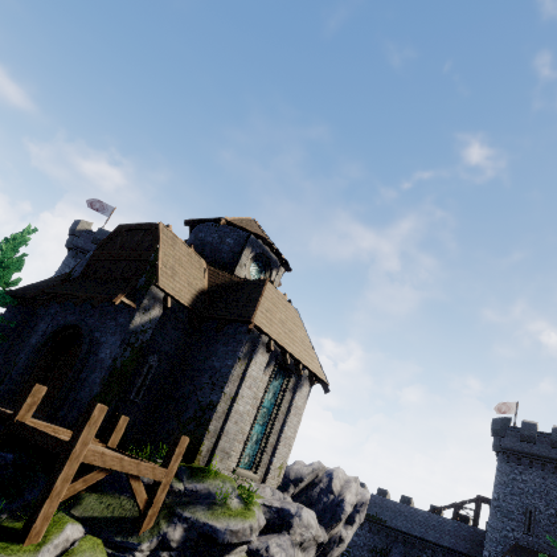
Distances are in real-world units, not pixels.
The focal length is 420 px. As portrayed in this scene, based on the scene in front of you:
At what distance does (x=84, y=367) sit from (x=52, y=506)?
286 inches

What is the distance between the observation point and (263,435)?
726 inches

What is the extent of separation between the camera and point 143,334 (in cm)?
1690

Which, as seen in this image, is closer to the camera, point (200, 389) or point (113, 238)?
point (200, 389)

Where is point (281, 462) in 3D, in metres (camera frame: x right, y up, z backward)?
(0.17, -8.59, -18.93)

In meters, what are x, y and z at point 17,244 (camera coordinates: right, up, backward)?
(-15.39, 1.80, -27.64)

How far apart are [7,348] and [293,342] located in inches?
705

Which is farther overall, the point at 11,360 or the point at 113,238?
the point at 11,360

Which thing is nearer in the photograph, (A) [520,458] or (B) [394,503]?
(A) [520,458]

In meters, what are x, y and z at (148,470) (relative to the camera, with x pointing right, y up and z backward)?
(-3.56, -5.40, -11.78)

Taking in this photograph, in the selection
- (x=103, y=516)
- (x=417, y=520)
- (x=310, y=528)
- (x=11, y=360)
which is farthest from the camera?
(x=417, y=520)

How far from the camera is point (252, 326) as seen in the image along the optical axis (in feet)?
54.7

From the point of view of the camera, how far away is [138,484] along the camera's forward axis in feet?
38.2

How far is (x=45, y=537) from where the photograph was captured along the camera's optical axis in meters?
9.79

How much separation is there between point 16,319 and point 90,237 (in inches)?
831

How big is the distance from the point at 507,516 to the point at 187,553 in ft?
113

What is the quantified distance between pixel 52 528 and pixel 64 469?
5.21ft

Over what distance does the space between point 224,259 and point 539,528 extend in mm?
34974

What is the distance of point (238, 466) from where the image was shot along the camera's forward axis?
1686 cm

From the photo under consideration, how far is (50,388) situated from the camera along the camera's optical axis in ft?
62.0

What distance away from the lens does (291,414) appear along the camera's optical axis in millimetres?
19525

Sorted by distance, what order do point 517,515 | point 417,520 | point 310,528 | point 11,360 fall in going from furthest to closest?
point 417,520 → point 517,515 → point 11,360 → point 310,528

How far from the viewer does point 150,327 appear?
17.1 m
